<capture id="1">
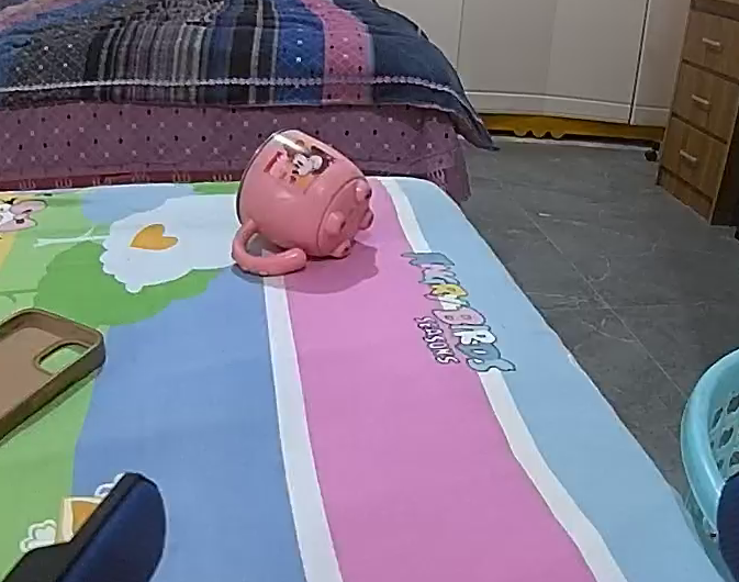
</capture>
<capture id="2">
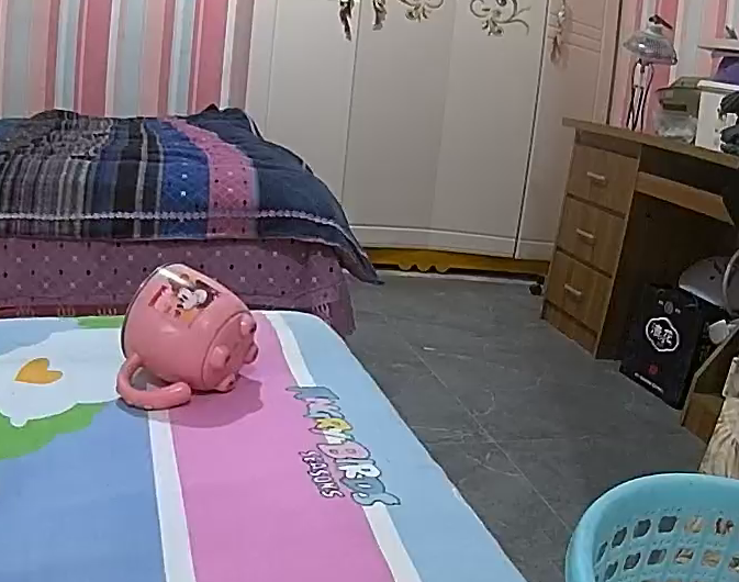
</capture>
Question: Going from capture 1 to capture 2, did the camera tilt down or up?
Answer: Up

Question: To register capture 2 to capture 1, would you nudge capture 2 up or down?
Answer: Up

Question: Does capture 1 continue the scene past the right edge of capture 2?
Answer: No

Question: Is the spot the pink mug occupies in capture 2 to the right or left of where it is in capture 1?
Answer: Left

